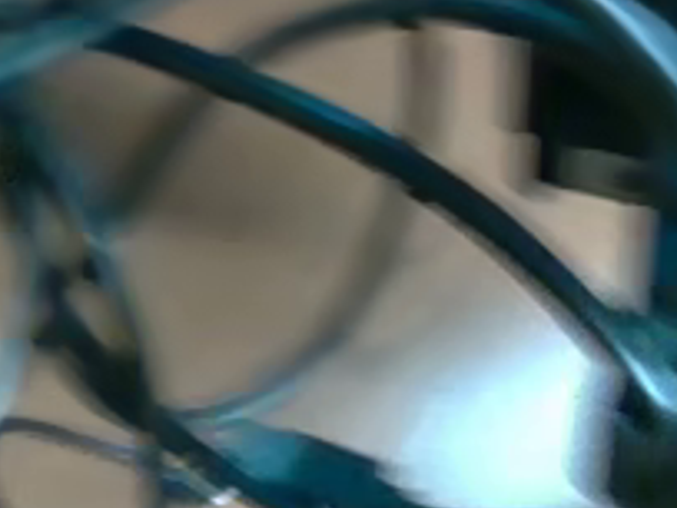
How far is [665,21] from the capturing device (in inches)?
6.56

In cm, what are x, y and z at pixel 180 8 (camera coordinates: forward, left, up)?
(59.5, 8.8, 13.7)

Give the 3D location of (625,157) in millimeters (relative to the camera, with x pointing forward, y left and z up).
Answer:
(200, -47, 17)

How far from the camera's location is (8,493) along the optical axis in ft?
1.196

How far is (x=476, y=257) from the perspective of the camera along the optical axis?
2.157 feet

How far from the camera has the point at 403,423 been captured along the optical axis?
53.0cm

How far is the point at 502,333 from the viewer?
0.629 metres

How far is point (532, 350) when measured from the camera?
641mm

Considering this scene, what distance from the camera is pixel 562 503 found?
0.579 meters

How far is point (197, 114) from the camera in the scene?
555mm

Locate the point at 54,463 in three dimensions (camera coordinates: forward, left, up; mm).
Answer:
(383, 103, -76)

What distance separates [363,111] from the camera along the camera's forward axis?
660 millimetres
